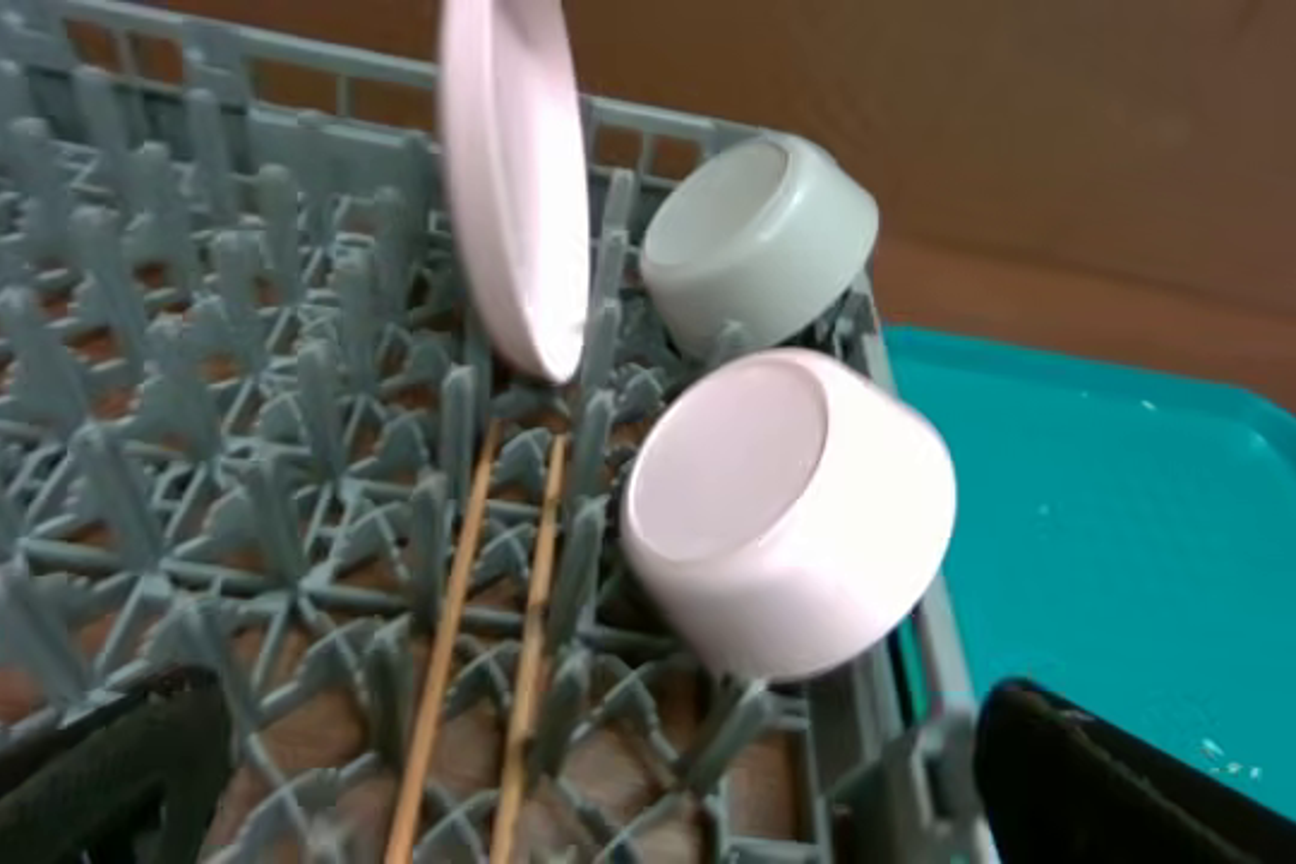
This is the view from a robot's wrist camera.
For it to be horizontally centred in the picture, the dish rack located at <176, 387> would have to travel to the right.
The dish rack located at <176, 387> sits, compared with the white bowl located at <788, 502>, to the left in the photo.
